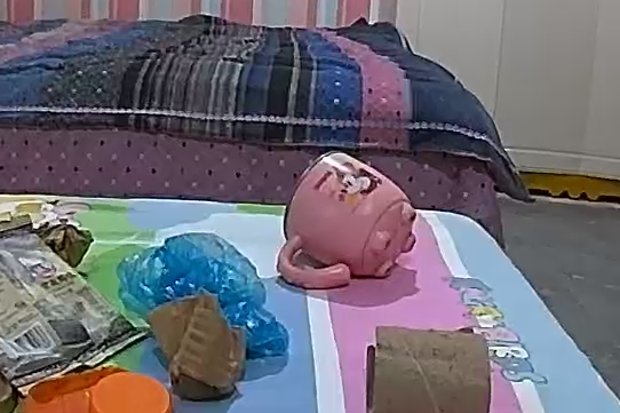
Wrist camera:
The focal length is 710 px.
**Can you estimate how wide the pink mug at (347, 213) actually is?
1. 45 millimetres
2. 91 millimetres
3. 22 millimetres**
2

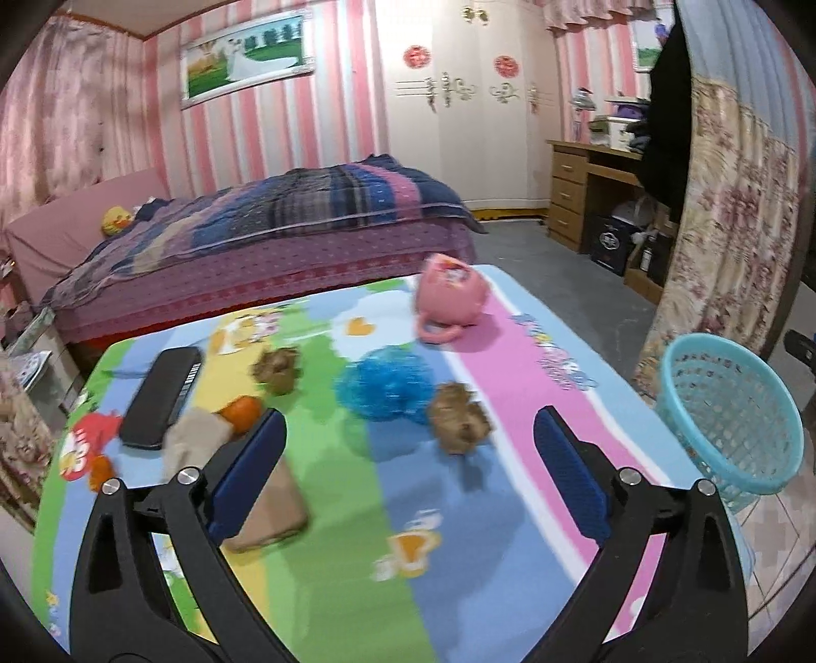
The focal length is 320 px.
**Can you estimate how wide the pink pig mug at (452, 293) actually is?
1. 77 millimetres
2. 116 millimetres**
1

